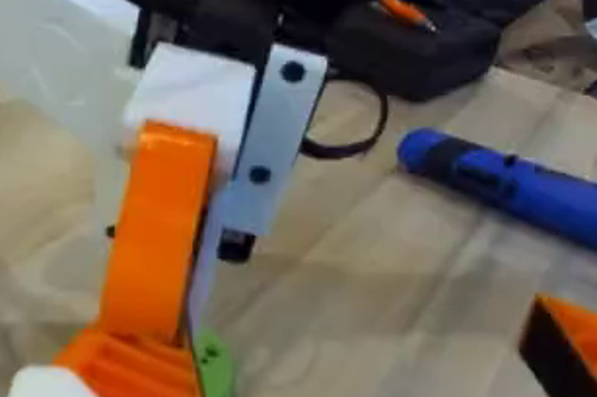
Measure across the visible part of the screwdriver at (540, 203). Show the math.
Actual size ~ 4.3 cm
Endpoints: (533, 223), (554, 170)
Size in the image = sqrt((554 - 533)**2 + (223 - 170)**2) = 57 px
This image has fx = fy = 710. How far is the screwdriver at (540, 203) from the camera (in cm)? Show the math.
Distance = focal length * actual size / size in the image = 710 * 4.3 / 57 = 53.6 cm
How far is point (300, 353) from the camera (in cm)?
42.3
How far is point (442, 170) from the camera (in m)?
0.597
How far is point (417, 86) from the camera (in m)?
0.747
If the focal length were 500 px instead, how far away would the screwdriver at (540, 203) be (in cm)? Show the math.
Distance = focal length * actual size / size in the image = 500 * 4.3 / 57 = 37.7 cm
